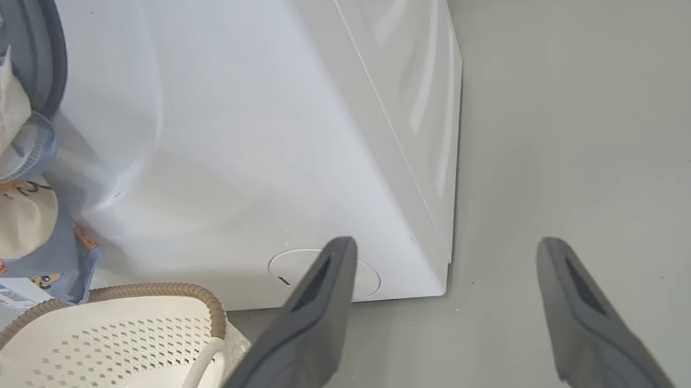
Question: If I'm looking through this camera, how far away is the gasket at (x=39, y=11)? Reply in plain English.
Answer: From the lens, the gasket at (x=39, y=11) is about 291 millimetres away.

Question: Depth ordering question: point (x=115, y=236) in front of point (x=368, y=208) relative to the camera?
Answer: No.

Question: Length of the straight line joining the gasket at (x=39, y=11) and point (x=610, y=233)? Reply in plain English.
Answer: The actual distance between the gasket at (x=39, y=11) and point (x=610, y=233) is close to 490 millimetres.

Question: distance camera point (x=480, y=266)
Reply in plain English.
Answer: The camera is separated from point (x=480, y=266) by 471 millimetres.

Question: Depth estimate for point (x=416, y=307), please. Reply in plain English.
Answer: The distance from the camera to point (x=416, y=307) is 478 millimetres.

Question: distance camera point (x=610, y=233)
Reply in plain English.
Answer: The distance between the lens and point (x=610, y=233) is 424 millimetres.

